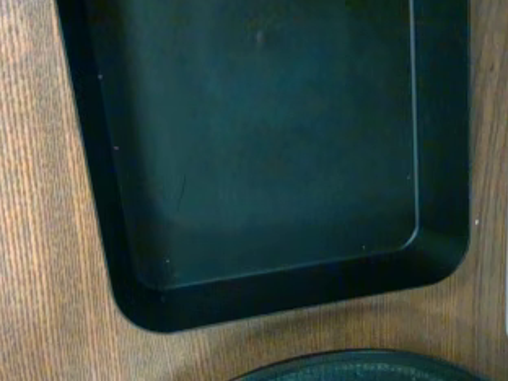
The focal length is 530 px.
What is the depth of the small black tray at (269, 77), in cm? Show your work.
Physical size ≈ 20.1 cm
Edges: (85, 148), (468, 148)
Apparent size = 468 - 85 = 383 px
Depth = focal length × physical size / apparent size = 530 × 20.1 / 383 = 27.8 cm
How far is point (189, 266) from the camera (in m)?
0.29
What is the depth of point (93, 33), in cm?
25.2
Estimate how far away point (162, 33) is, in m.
0.26
